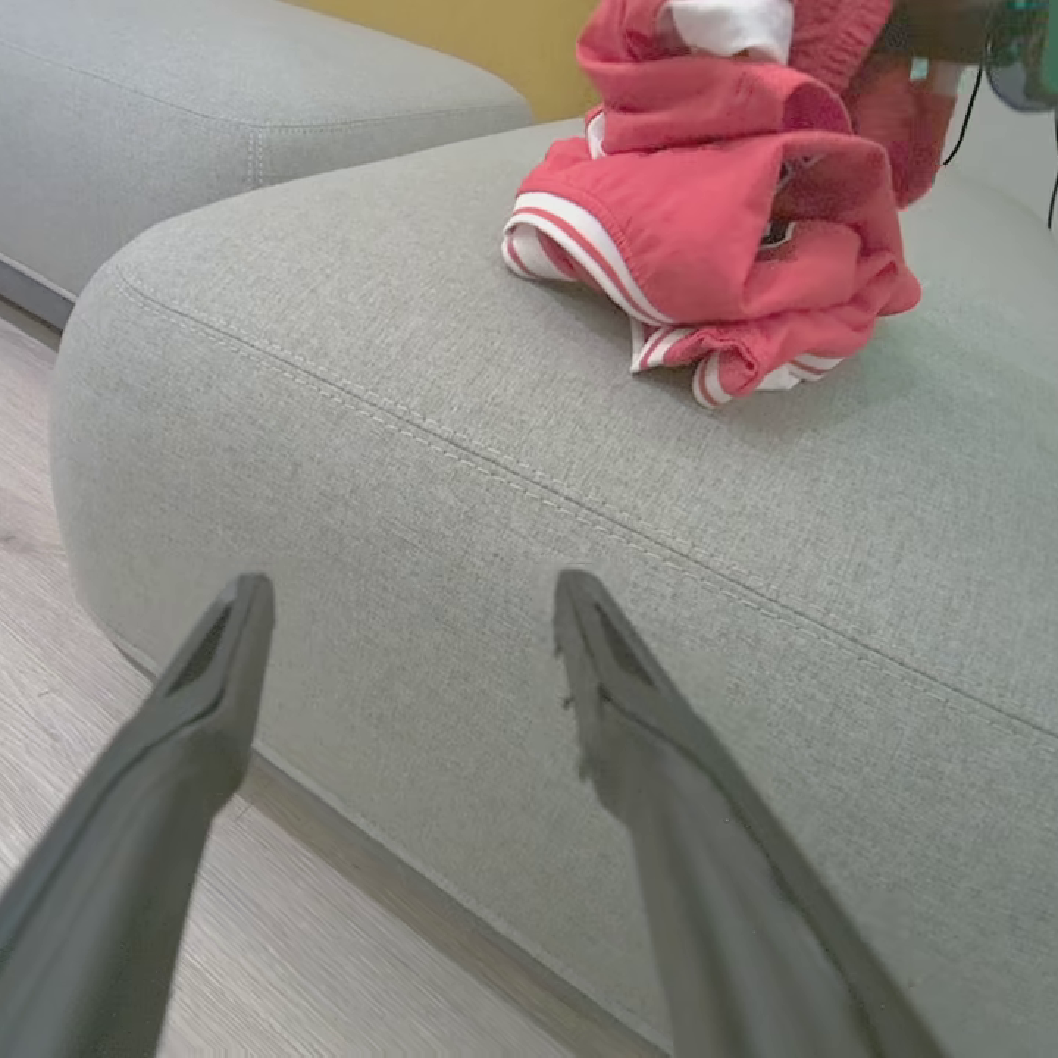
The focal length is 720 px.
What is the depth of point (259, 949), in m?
0.429
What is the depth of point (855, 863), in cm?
23.6
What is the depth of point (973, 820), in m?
0.223
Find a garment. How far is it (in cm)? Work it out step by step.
Position in the image: (709, 207)
Opposite edges: (516, 202), (897, 202)
Apparent size = 897 - 516 = 381 px
Real size ~ 14.7 cm
Distance = focal length * real size / apparent size = 720 * 14.7 / 381 = 27.8 cm
